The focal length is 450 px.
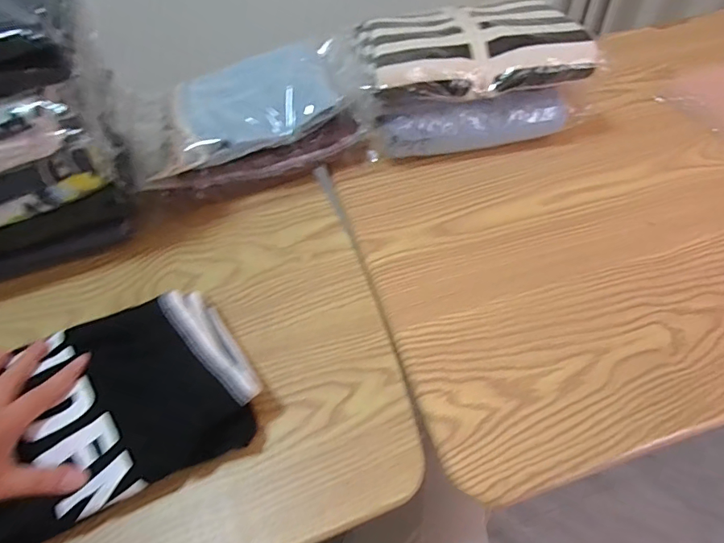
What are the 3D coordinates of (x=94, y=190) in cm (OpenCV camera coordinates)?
(-26.1, -7.8, 45.8)

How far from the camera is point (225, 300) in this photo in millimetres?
457

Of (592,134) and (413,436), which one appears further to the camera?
(592,134)

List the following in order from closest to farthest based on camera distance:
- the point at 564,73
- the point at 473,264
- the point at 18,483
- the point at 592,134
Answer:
the point at 18,483, the point at 473,264, the point at 564,73, the point at 592,134

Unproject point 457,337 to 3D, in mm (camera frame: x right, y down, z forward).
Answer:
(89, 62, 412)

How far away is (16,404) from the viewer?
0.358 metres

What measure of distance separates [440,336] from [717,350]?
24.8 cm

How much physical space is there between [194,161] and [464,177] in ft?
1.008

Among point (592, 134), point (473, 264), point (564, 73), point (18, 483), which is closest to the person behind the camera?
point (18, 483)

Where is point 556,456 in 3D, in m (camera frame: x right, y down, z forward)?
(0.155, 0.146, 0.342)

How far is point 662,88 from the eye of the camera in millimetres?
661

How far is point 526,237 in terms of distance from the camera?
48.6cm

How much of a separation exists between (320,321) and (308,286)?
0.044m

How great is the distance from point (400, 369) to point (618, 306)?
0.719 feet

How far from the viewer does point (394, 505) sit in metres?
0.342

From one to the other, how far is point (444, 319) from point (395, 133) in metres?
0.233

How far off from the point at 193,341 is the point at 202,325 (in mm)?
24

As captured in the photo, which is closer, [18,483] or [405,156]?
[18,483]

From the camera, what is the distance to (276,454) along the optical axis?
1.206 ft

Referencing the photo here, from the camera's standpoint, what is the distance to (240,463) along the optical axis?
363 mm

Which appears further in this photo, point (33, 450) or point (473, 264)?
point (473, 264)

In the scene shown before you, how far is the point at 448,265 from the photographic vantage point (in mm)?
464

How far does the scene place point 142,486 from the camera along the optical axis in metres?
0.338
